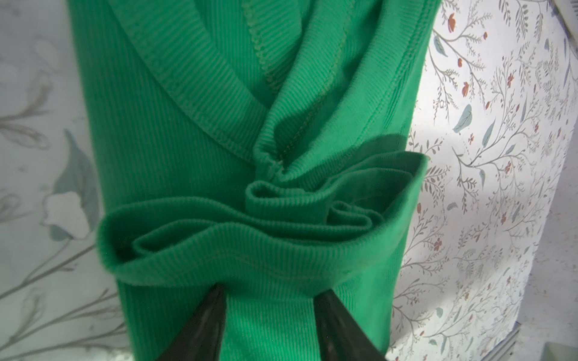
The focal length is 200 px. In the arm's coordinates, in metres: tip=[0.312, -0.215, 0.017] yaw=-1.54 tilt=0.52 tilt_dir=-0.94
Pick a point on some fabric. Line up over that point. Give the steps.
Fabric: at (250, 103)
Spot straight below the gripper: (256, 273)
Gap right in the image ≈ -0.005 m
Gap up in the image ≈ 0.081 m
Image right, in the arm's axes = (cos(yaw), sin(yaw)) = (cos(-1.54), sin(-1.54)) = (0.031, -1.000)
Image up, in the arm's axes = (-sin(yaw), cos(yaw)) = (1.000, 0.031)
Move = gap right × image right + gap up × image up = -0.005 × (0.031, -1.000) + 0.081 × (1.000, 0.031) = (0.081, 0.008) m
New position = tip + move = (0.312, -0.215) + (0.081, 0.008) = (0.393, -0.207) m
Length of the move = √(0.081² + 0.008²) = 0.081 m
Lined up to begin with (within 0.02 m)? 0.081 ≥ 0.02, so no
